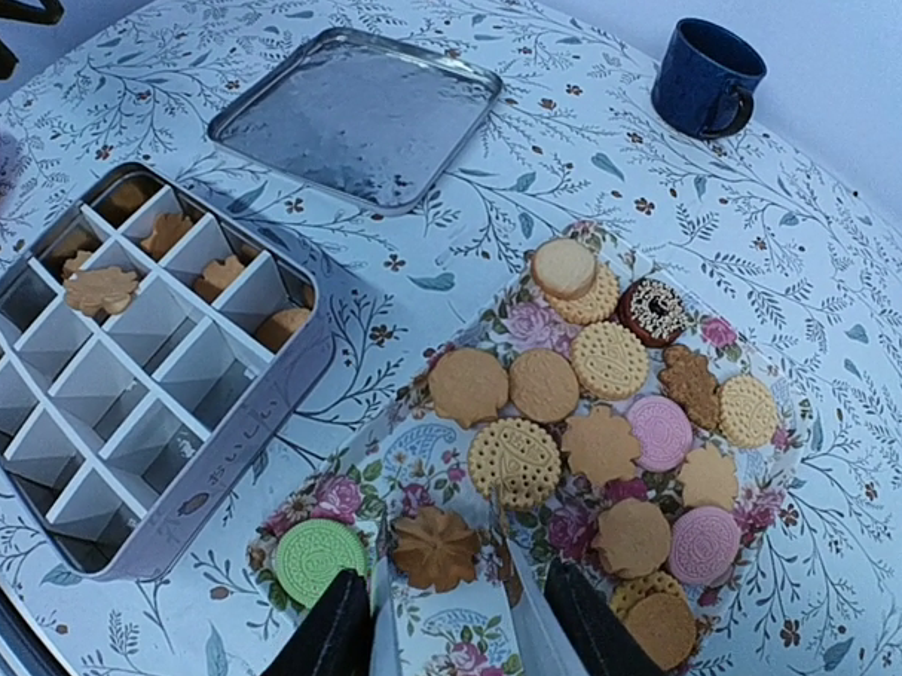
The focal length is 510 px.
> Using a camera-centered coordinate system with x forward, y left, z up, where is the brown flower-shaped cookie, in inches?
(8.9, 0.3, -4.2)
